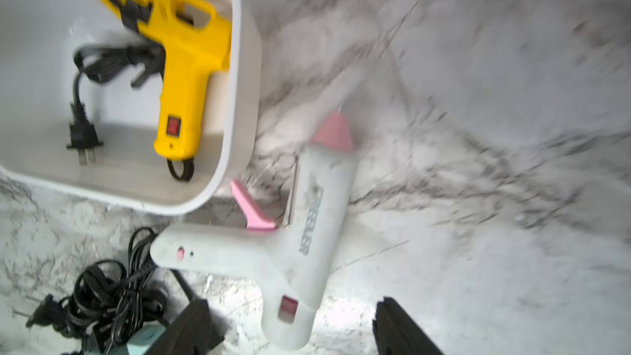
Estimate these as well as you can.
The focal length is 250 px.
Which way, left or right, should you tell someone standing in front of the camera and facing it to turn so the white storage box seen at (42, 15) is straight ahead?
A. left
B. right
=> B
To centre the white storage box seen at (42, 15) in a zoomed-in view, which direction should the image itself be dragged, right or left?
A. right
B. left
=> A
